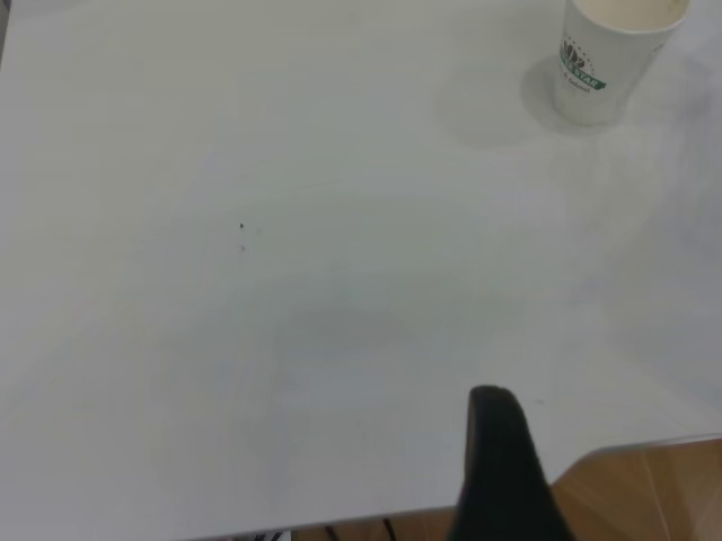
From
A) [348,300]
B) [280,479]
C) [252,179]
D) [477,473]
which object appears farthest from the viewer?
[252,179]

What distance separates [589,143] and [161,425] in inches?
15.74

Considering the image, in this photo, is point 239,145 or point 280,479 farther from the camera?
point 239,145

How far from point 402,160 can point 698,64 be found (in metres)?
0.277

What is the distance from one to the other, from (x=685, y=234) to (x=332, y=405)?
300mm

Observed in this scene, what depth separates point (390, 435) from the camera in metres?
0.474

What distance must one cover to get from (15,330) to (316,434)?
0.776 feet

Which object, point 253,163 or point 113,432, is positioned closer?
point 113,432

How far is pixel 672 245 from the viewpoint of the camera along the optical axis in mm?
532

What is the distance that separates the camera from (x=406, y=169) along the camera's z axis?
0.567 meters

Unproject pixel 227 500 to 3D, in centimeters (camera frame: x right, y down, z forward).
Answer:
(-9.3, 14.7, 45.7)

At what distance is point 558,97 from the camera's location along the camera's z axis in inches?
22.76

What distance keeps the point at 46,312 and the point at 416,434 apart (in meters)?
0.287

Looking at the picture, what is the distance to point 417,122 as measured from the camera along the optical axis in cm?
58.7

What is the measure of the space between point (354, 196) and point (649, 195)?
23.3 cm

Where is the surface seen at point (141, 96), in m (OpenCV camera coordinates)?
(-0.197, -0.158, 0.603)

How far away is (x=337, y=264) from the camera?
53.1 centimetres

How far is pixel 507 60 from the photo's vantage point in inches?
24.17

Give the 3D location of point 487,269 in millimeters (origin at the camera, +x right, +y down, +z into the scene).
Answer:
(91, -7, 526)

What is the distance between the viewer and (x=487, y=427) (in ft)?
0.356

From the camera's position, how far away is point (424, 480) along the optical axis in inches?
18.13

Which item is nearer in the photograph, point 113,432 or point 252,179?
point 113,432

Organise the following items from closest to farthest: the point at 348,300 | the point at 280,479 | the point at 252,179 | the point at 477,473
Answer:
the point at 477,473 < the point at 280,479 < the point at 348,300 < the point at 252,179
